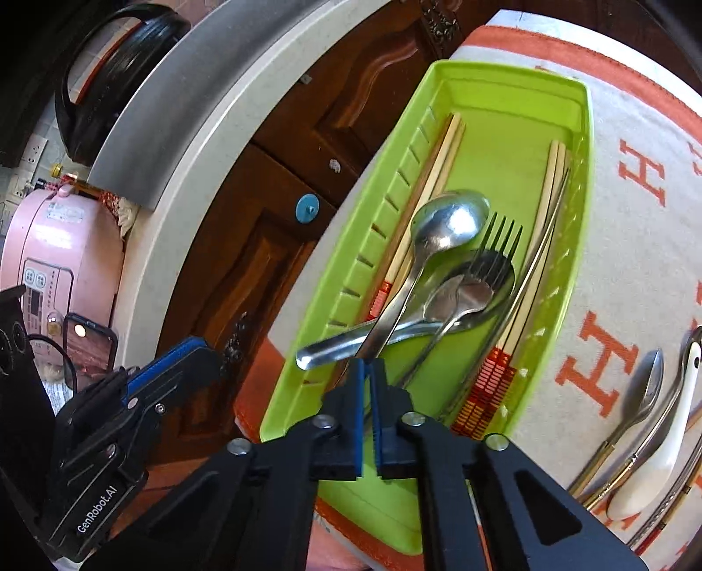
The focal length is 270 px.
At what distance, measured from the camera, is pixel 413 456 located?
0.067m

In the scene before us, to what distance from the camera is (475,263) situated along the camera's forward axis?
140mm

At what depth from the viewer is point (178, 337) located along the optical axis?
0.843 feet

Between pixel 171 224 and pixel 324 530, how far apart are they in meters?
0.292

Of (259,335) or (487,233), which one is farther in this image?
(259,335)

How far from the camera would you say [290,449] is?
6.4cm

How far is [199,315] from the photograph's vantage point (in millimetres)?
273

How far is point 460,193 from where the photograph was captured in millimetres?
143

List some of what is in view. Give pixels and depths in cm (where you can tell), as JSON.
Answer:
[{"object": "fork", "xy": [492, 259], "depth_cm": 13.5}, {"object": "cloth", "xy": [636, 272]}, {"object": "green utensil tray", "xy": [518, 88]}, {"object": "pink cooker", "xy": [57, 264]}, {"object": "white ceramic spoon", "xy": [658, 453]}, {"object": "steel spoon", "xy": [448, 220], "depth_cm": 13.8}]

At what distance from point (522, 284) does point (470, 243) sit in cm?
4.0

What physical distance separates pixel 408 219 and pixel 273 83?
187 millimetres

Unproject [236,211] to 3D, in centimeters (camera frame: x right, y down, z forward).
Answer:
(-13.3, -9.4, 25.0)

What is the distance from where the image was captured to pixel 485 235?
145mm

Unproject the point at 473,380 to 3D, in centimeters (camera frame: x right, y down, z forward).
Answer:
(6.0, 4.3, 13.4)

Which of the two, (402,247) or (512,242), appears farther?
(402,247)

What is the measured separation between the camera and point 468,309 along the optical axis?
13.7 cm

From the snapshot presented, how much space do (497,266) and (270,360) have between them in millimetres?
184

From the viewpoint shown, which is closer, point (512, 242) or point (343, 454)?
point (343, 454)
